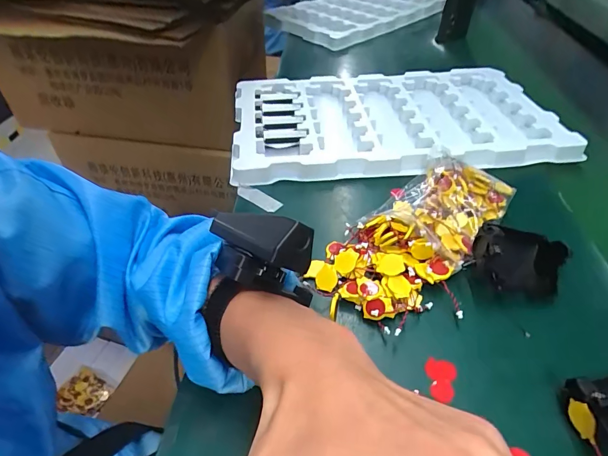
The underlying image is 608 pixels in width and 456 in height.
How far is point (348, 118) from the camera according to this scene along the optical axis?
0.538 metres

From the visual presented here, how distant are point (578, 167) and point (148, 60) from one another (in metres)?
0.747

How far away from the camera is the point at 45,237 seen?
0.809ft

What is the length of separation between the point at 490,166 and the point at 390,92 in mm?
207

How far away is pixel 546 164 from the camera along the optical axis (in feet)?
1.487

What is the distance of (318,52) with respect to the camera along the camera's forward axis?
787mm

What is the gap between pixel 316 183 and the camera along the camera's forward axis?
0.447 metres

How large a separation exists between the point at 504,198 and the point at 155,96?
709 mm

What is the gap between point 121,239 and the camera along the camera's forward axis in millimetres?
294

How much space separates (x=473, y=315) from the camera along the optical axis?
12.17 inches

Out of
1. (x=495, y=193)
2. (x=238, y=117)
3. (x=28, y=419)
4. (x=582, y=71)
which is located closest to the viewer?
(x=28, y=419)

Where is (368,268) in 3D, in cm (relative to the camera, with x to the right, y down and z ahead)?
(5.8, 3.6, 33.9)

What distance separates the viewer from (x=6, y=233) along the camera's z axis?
224 mm

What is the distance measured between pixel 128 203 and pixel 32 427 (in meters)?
0.179

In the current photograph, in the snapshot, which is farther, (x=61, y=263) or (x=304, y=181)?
(x=304, y=181)

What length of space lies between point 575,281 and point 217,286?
299mm

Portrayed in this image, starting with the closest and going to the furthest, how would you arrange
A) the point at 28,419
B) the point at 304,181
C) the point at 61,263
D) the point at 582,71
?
1. the point at 61,263
2. the point at 28,419
3. the point at 304,181
4. the point at 582,71

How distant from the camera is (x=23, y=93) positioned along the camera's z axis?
850mm

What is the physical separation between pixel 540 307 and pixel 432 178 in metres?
0.163

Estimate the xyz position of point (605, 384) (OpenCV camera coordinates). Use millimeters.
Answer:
(219, 114, 277)

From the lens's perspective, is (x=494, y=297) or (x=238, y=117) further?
(x=238, y=117)

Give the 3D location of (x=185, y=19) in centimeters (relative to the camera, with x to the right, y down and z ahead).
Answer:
(-17.8, -31.4, 57.4)

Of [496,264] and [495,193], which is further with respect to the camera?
[495,193]
